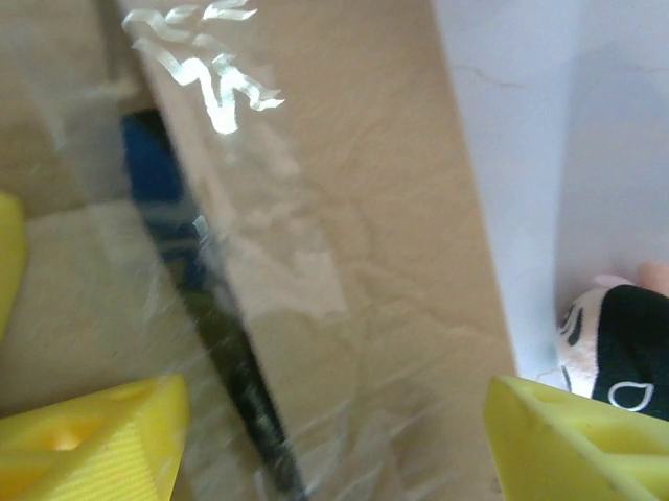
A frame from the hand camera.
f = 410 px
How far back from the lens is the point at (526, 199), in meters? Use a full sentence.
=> Along the camera's viewing axis, the point at (526, 199) is 0.333 meters out.
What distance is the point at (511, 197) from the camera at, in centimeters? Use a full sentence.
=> The point at (511, 197) appears at a camera distance of 32.7 centimeters.
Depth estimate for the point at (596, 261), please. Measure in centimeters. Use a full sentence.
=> The point at (596, 261) sits 37.1 centimeters from the camera.
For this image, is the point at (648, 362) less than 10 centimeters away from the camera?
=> Nope.
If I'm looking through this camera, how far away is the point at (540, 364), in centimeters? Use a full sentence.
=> Along the camera's viewing axis, the point at (540, 364) is 35.3 centimeters out.
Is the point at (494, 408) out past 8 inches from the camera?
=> Nope.
